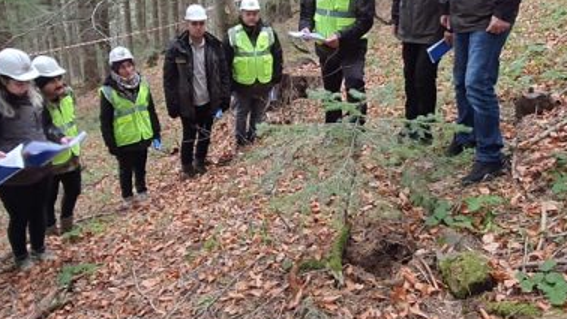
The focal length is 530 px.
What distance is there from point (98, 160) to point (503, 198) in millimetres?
8779

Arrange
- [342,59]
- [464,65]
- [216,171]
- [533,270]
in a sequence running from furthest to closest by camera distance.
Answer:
[216,171] → [342,59] → [464,65] → [533,270]

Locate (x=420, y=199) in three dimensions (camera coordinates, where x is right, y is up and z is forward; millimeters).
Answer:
(1117, -318, 4238)

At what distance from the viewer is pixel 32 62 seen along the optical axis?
544 centimetres

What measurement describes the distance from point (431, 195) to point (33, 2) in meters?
12.4

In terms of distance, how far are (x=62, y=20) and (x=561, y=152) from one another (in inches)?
202

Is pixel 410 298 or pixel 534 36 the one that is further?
pixel 534 36

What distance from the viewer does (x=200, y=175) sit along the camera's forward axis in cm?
732

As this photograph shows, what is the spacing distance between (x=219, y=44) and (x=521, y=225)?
4.38 meters

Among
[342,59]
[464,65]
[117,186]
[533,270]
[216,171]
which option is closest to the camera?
[533,270]

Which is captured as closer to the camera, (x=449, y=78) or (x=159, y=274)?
(x=159, y=274)

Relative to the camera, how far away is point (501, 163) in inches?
173

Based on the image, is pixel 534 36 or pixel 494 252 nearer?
pixel 494 252

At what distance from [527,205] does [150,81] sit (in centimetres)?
1337

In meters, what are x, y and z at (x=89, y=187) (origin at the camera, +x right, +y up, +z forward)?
(-3.22, -0.43, 9.48)

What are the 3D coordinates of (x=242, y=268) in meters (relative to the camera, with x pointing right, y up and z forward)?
(-0.31, -0.87, 4.48)

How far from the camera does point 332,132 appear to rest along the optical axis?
3.68 meters

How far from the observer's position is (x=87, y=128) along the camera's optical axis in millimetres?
12631

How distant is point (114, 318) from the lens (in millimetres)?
4574

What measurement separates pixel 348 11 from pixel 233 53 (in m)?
1.78

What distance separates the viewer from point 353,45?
5869 mm

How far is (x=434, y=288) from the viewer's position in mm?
3492

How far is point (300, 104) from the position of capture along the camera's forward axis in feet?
29.9
